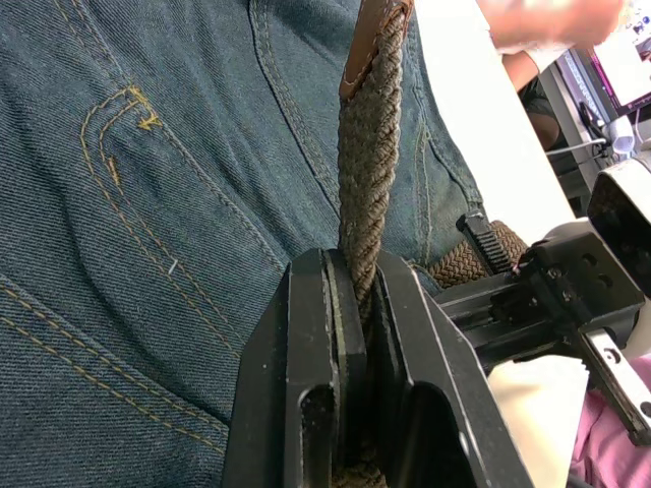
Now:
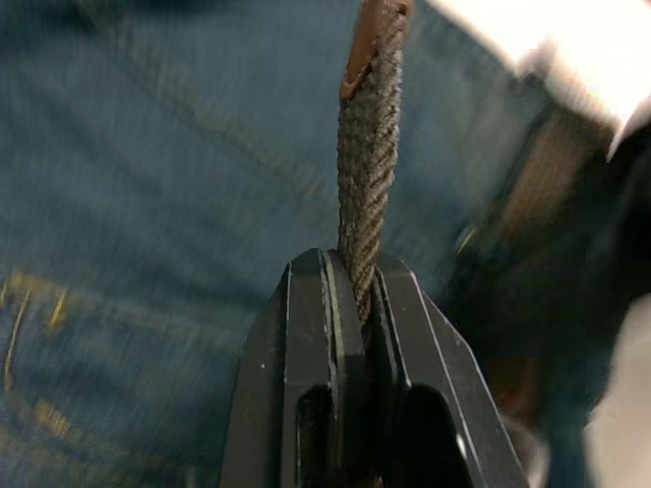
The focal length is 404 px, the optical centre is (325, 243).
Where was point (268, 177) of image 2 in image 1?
hidden
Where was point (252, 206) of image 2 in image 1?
hidden
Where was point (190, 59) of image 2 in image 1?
hidden
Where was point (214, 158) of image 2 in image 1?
hidden
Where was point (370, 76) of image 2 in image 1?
on the gripper
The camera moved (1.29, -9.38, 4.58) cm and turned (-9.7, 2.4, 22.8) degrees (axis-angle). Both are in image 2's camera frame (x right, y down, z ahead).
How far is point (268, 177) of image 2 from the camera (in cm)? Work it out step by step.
Match in image 1: hidden, so can't triangulate
Estimated depth ≈ 18.4 cm
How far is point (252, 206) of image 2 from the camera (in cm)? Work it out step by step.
Match in image 1: hidden, so can't triangulate
Estimated depth ≈ 17.5 cm
